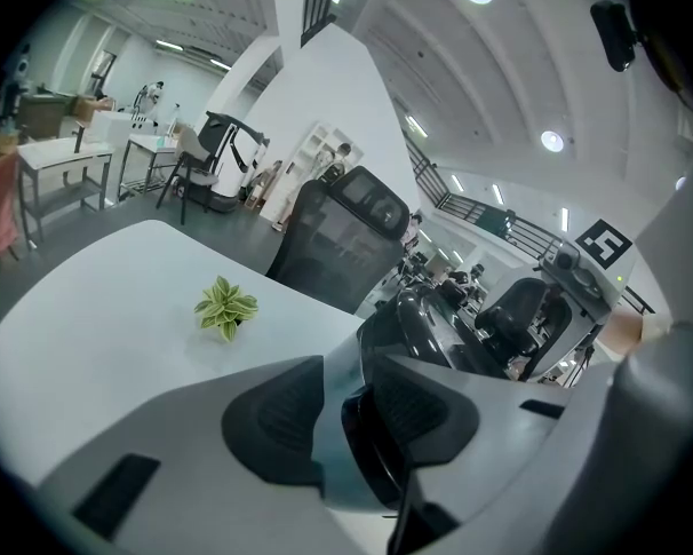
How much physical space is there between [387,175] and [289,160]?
1.918 m

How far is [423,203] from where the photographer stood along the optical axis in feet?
17.707

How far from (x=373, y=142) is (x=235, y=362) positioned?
3715mm

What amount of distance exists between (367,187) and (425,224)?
19.551 ft

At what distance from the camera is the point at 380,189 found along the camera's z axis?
2.084 feet

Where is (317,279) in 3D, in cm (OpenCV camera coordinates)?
(-12.2, 1.0, 72.0)

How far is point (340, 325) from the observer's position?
44.8cm

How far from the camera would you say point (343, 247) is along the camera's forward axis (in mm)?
699

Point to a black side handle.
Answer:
(374, 454)

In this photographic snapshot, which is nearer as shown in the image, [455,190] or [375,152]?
[375,152]

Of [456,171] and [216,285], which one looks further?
[456,171]

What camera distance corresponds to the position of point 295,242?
2.096 ft

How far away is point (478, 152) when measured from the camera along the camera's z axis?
420.5 cm

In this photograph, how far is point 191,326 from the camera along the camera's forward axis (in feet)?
0.677

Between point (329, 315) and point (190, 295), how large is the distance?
318 millimetres

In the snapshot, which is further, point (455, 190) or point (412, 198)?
point (455, 190)

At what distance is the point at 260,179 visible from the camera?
7.688ft

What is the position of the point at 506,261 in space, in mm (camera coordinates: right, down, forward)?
(3763, -331, 3257)
